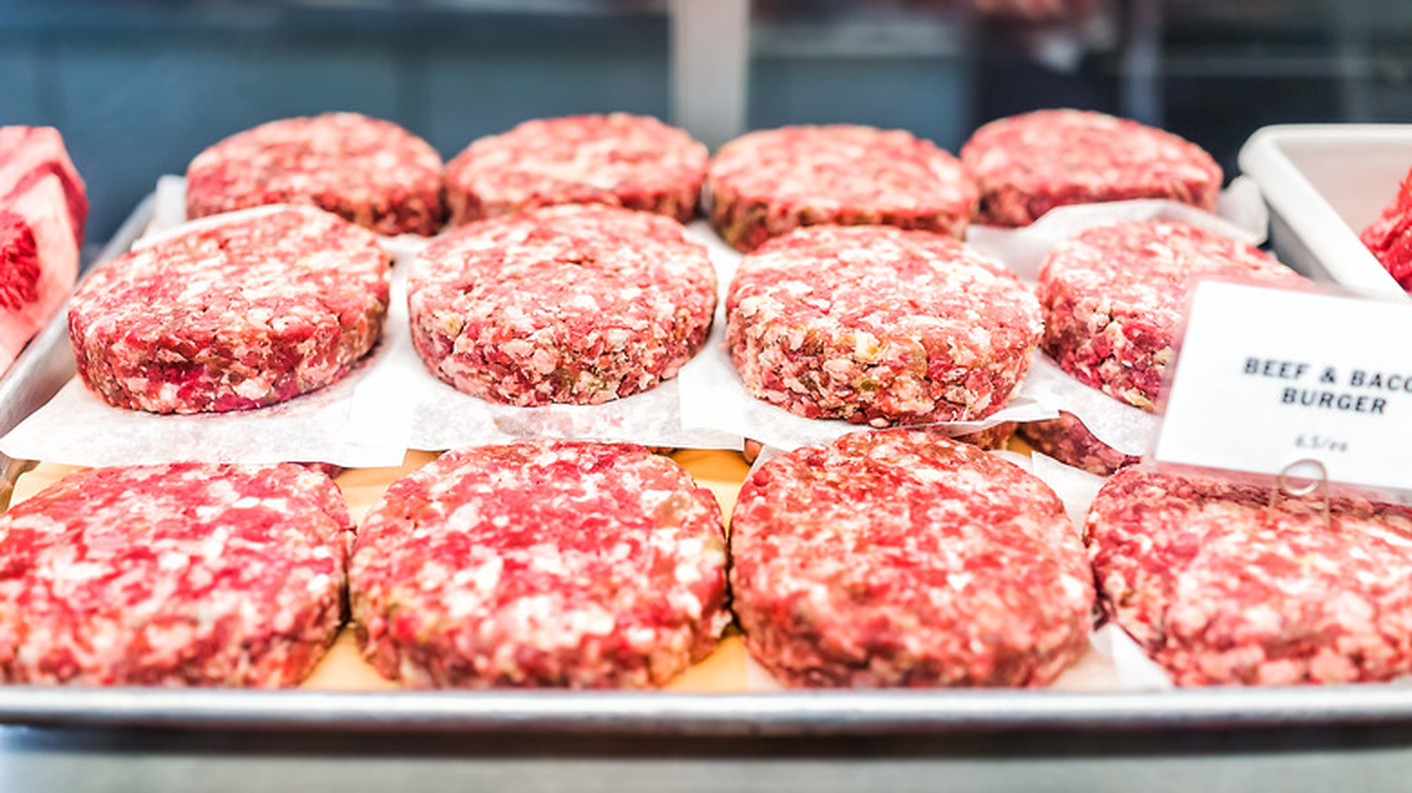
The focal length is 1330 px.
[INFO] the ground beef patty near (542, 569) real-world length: 10.8 centimeters.
